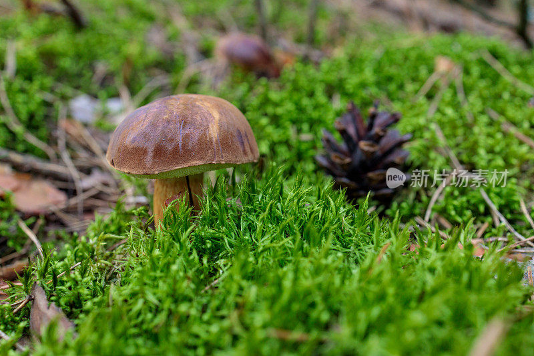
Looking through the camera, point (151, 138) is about 16.0 centimetres away.
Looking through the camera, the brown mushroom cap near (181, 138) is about 16.0 centimetres away.
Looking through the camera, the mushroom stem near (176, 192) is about 18.2 centimetres away.
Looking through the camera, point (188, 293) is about 13.7 centimetres away.
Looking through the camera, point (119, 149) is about 16.4 centimetres away.
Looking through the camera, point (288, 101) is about 26.6 centimetres away.
